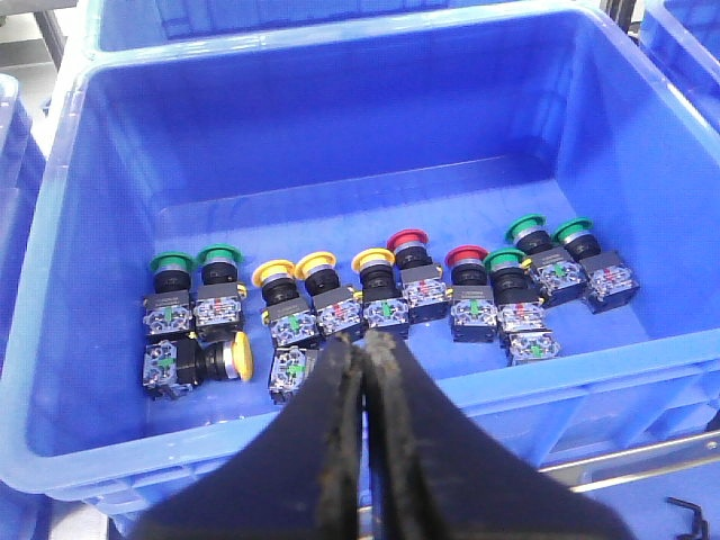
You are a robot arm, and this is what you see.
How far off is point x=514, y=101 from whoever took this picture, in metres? 0.531 metres or so.
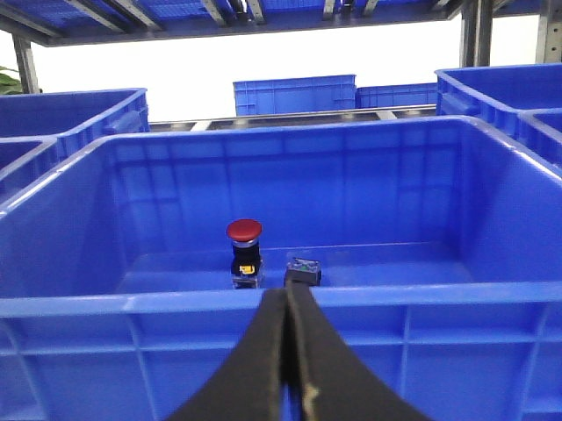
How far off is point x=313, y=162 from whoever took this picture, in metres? 0.508 metres or so.
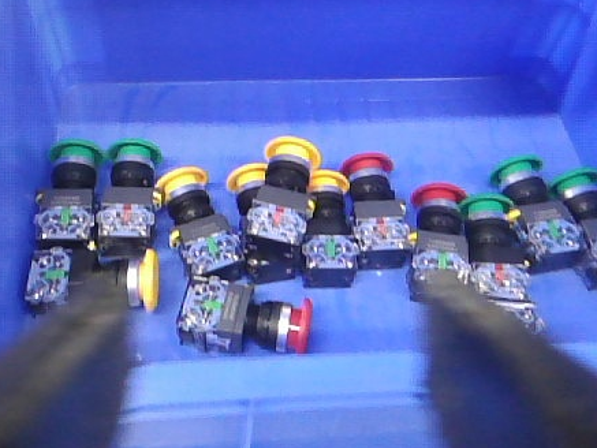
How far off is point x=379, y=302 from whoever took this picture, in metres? 0.447 metres or so.
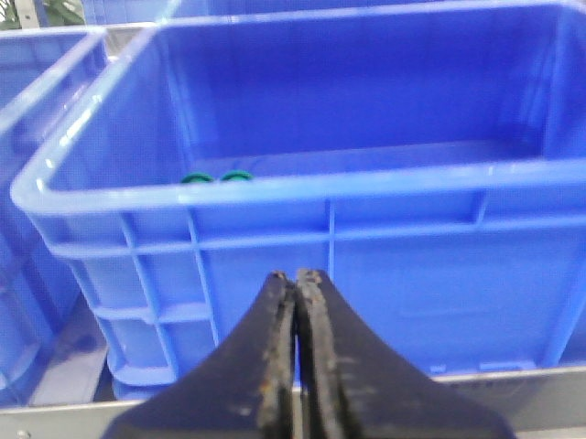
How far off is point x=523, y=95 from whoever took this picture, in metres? 0.508 metres or so.
